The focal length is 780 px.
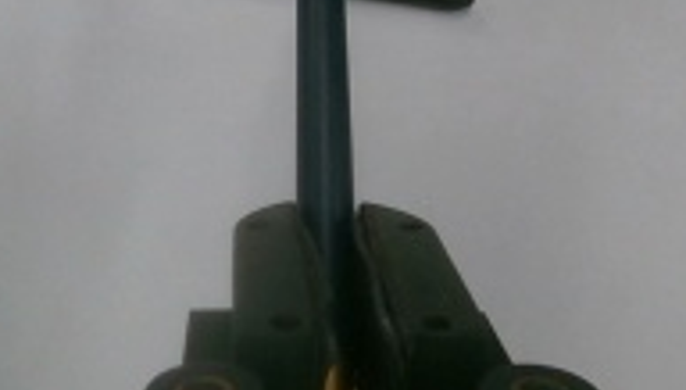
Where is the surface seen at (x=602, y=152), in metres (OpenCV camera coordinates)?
(0.070, -0.011, 0.222)

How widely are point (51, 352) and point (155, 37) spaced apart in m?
0.082

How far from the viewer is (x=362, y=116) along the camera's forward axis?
204 mm

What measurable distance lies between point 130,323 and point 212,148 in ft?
0.155

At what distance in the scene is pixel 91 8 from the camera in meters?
0.191

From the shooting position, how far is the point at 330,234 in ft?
0.293

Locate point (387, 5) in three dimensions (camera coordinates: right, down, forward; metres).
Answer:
(0.011, -0.052, 0.217)

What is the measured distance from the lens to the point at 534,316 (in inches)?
7.89

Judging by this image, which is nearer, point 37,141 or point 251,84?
point 37,141

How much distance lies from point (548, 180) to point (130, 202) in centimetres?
11.0

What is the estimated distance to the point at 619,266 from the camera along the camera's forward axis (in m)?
0.212

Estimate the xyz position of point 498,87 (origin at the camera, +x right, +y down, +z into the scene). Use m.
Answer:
(0.041, -0.029, 0.219)

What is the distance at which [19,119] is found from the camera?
177 mm

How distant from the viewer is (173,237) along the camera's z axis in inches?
7.08

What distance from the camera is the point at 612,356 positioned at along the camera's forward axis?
20.3cm

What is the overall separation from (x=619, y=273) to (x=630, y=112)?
4.8 cm

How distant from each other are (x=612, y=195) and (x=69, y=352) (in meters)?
0.147

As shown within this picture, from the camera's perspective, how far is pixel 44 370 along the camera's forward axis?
0.162m

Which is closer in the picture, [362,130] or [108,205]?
[108,205]
